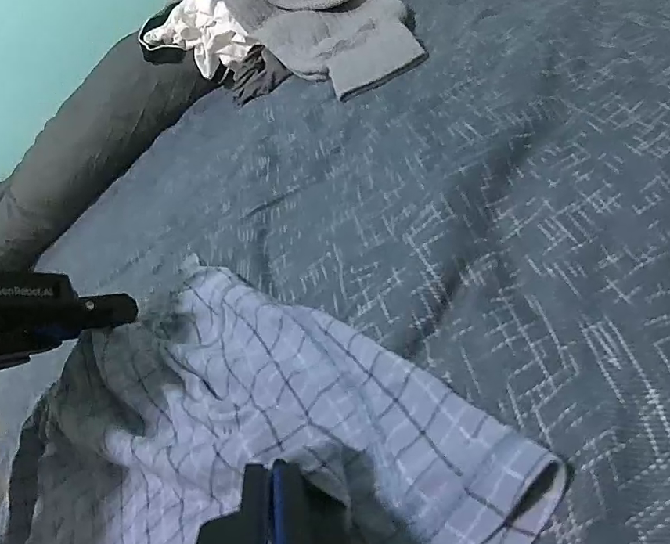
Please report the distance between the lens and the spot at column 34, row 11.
About 85cm from the camera.

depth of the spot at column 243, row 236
Looks like 29cm.

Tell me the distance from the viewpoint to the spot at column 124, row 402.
Roughly 21cm.

